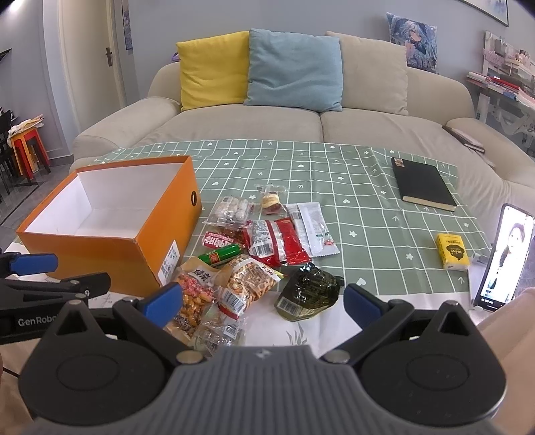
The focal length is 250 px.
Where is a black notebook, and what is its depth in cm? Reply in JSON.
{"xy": [423, 184], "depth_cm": 51.5}
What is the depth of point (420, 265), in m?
0.35
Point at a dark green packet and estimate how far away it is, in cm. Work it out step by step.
Position in the image: (309, 294)
Edges: (293, 321), (324, 271)
Size in pixels = √((324 − 293)² + (321 − 271)²) = 59 px
True size ≈ 7.5 cm
Depth = focal length × true size / size in pixels = 250 × 7.5 / 59 = 31.8 cm
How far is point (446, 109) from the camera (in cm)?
101.6
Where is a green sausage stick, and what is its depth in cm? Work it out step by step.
Position in the image: (221, 255)
Edges: (204, 262), (240, 249)
Size in pixels = √((240 − 204)² + (262 − 249)²) = 38 px
True size ≈ 5.7 cm
Depth = focal length × true size / size in pixels = 250 × 5.7 / 38 = 37.5 cm
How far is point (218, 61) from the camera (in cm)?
102.0
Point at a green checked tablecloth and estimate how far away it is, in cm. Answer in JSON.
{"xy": [368, 201], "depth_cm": 48.5}
